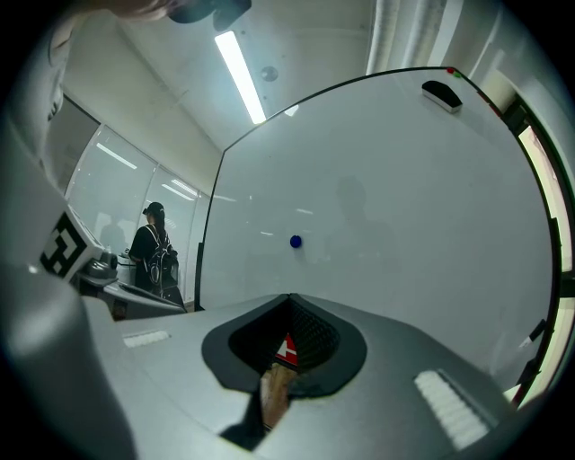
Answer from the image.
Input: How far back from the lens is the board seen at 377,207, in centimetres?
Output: 23.6 centimeters
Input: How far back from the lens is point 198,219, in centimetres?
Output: 267.4 centimeters
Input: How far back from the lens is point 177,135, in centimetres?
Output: 175.3 centimeters
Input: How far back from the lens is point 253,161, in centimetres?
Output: 50.6 centimeters
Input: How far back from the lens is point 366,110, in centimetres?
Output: 27.8 centimeters
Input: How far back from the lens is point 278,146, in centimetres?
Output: 44.2 centimeters
